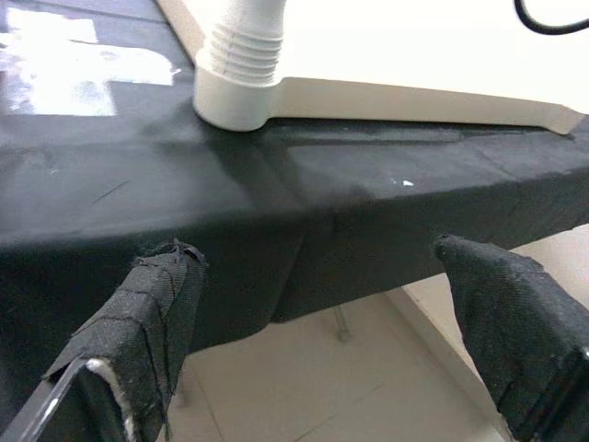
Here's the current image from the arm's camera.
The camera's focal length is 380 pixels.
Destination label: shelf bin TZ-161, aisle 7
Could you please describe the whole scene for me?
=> A dark-covered table edge runs across the view, with a white ribbed cylindrical object and a large, flat white item resting on top. Two gripper fingers wrapped in dark fabric reach in from the lower left and lower right. A pale tiled floor can be seen below the table, and part of a black cable shows at the upper right.
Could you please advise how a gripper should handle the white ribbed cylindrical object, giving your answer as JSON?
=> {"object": "white ribbed cylindrical object", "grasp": "close the fingers on opposite sides of the ribbed part", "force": "gentle but firm", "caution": "check whether it is attached to anything before lifting"}
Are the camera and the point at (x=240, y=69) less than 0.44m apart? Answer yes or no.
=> Yes.
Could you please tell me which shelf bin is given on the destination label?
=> The shelf bin on the label is TZ-161.
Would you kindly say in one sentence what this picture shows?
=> It shows two fabric-wrapped gripper fingers in front of a dark-covered table that holds pale objects.
